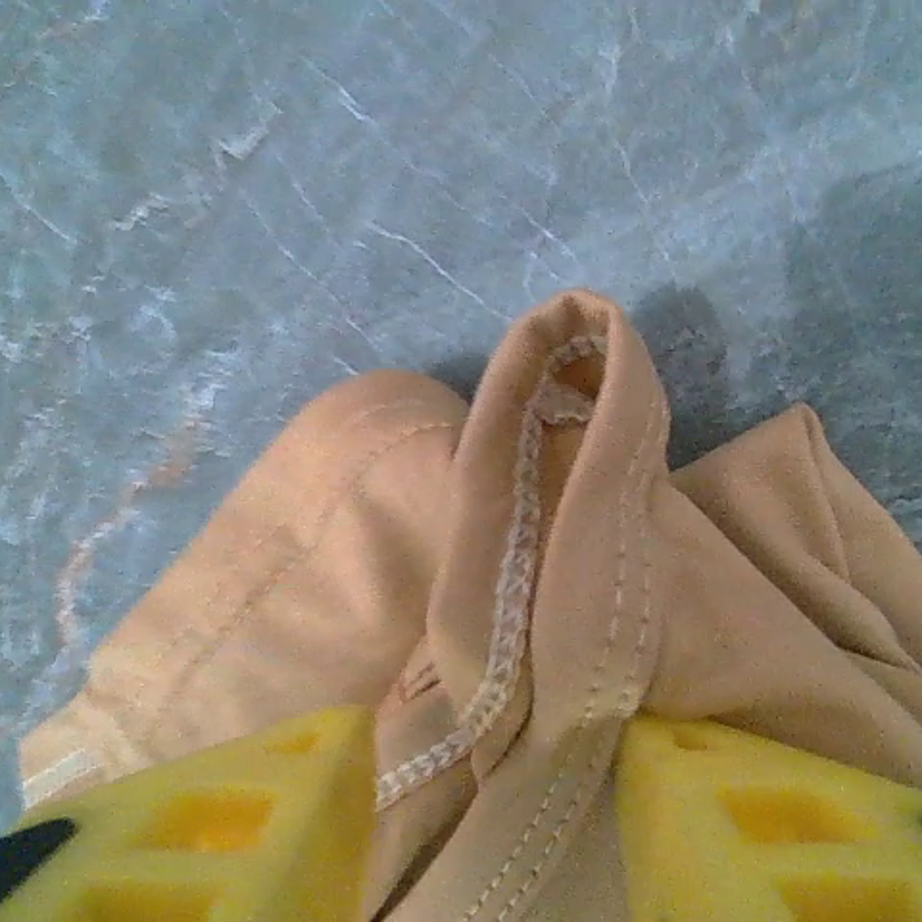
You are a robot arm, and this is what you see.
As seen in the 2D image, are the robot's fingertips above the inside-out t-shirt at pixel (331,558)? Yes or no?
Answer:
no
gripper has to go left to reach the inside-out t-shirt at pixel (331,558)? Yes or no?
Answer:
yes
